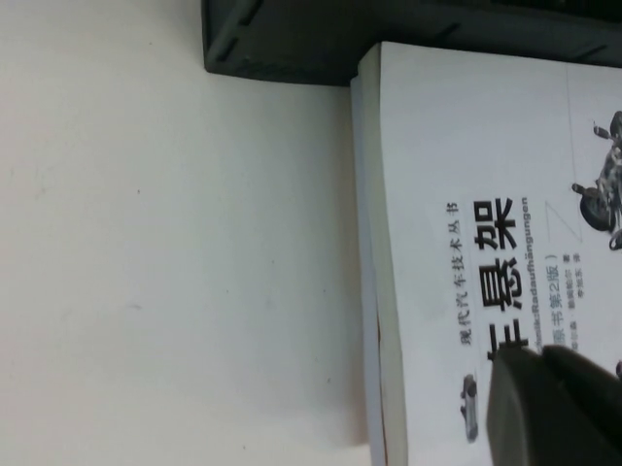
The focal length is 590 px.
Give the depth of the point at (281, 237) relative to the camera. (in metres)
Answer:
0.309 m
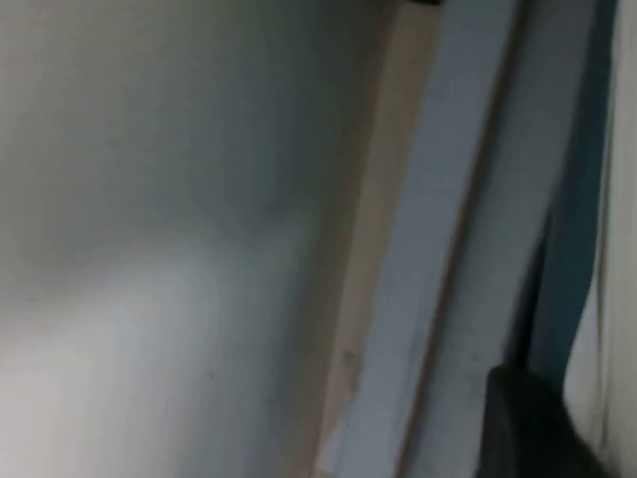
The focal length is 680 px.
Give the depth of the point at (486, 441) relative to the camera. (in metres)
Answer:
0.113 m
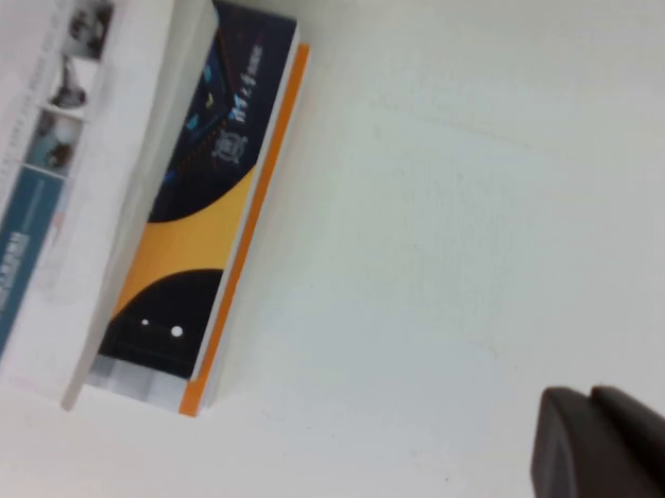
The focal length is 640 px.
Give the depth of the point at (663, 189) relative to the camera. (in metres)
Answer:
0.349 m
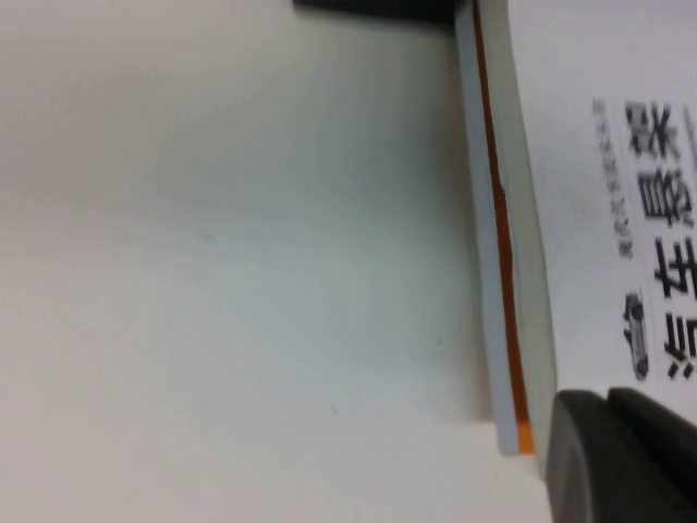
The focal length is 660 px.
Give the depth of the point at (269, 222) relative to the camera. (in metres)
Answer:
0.278 m
